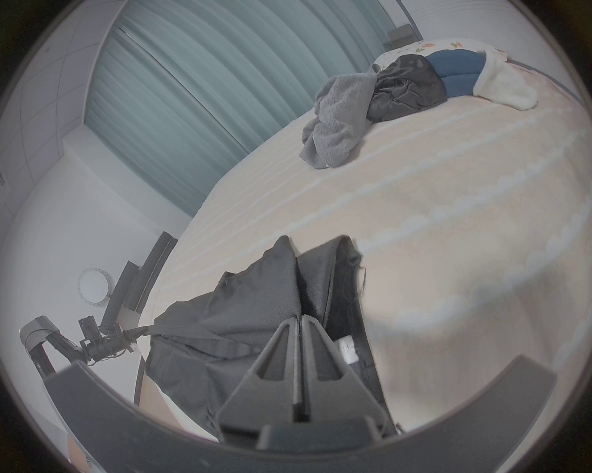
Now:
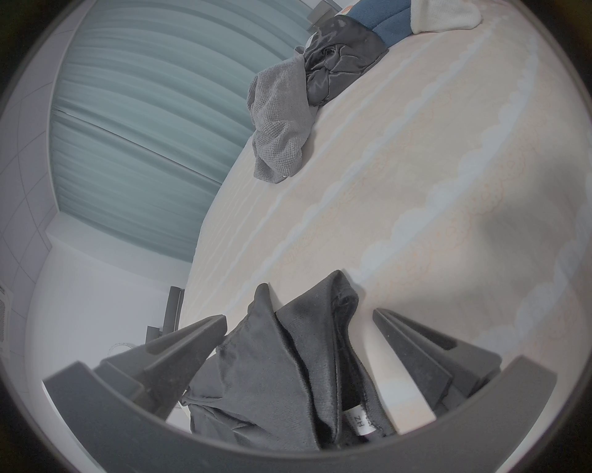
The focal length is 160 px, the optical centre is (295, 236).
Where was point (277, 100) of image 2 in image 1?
[345, 104]
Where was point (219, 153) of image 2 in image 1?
[257, 124]
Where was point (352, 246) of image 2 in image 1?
[371, 226]
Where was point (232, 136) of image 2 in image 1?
[276, 113]
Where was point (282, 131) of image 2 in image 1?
[341, 131]
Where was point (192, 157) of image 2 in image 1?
[231, 118]
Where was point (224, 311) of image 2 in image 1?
[229, 259]
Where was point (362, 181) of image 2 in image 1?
[390, 189]
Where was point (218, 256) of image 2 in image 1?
[233, 212]
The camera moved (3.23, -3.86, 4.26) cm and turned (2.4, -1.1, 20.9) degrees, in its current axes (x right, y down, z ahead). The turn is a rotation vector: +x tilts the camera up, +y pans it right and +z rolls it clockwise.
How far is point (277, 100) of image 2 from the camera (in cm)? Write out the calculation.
Match in image 1: (345, 104)
Lens distortion: too large to triangulate
Depth ≈ 18.8 cm
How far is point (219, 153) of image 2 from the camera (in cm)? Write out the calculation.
Match in image 1: (257, 124)
Lens distortion: too large to triangulate
Depth ≈ 127.0 cm
